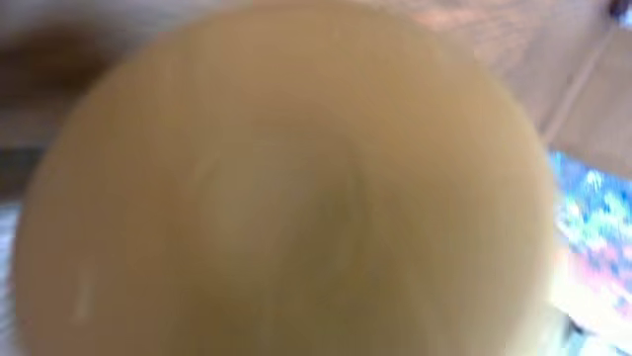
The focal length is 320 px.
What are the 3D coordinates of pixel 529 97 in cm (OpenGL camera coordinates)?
(24.9, 9.6, -37.3)

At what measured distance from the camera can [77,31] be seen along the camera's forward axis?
6.8cm

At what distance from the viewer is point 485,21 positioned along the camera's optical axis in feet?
0.653

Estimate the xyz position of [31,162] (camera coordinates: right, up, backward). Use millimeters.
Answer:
(-66, 4, -73)

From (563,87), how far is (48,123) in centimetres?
62.0

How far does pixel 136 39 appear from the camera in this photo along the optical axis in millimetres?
76

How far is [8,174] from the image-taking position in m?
0.071

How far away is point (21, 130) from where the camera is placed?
69 millimetres

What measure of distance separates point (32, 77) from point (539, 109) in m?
0.539

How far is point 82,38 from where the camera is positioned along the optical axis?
0.069 metres

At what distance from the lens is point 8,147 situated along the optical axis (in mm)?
69

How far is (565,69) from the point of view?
1.446ft

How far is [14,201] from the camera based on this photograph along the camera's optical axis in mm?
74

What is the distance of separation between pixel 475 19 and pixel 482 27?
16 millimetres

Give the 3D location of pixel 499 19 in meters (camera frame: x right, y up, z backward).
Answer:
(0.121, 0.106, -0.211)
